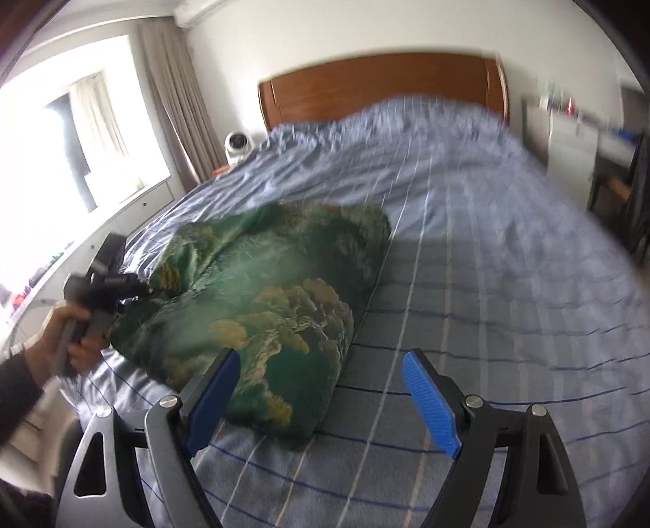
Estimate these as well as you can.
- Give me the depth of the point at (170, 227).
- around 0.70 m
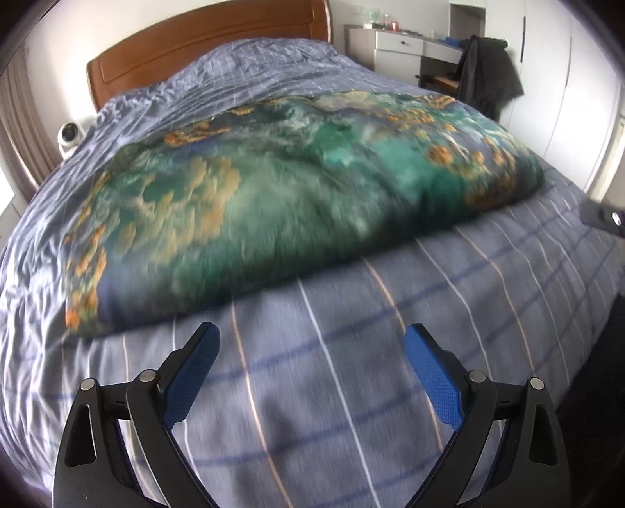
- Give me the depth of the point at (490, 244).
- around 0.15 m
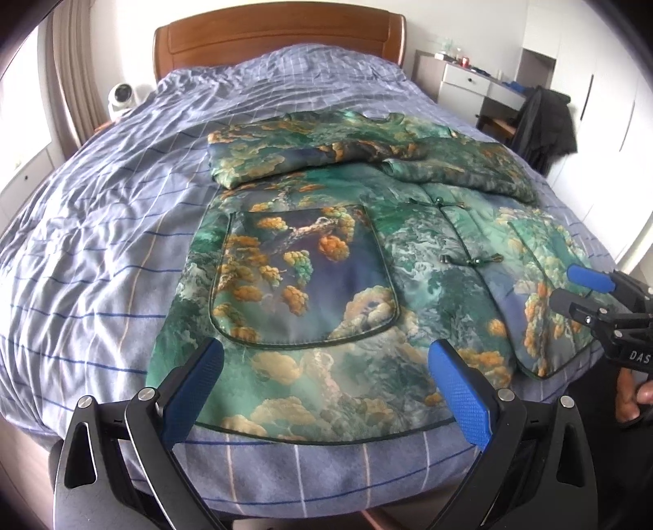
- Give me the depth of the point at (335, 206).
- around 0.25 m
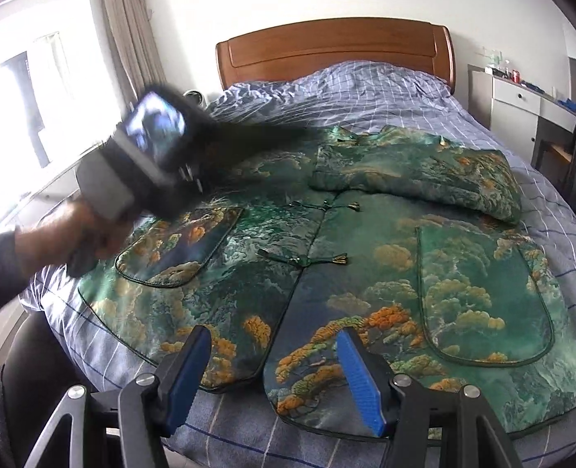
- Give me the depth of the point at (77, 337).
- around 0.22 m
